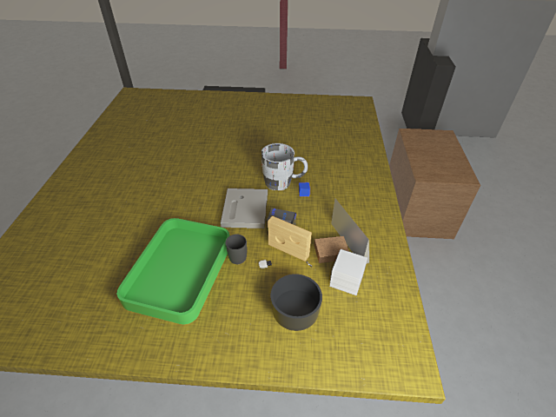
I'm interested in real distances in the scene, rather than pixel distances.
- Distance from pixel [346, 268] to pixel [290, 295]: 0.137 m
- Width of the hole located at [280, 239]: 0.028 m
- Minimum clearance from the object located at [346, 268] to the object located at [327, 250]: 0.014 m
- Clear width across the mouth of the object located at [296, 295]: 0.098 m
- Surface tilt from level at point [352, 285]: 90 degrees
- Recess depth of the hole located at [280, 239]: 0.005 m
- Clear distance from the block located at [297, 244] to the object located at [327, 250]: 0.018 m
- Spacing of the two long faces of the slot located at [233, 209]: 0.017 m
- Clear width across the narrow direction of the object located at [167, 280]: 0.168 m
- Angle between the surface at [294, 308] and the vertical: 90 degrees
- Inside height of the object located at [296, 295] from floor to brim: 0.050 m
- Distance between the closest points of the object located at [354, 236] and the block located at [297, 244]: 0.104 m
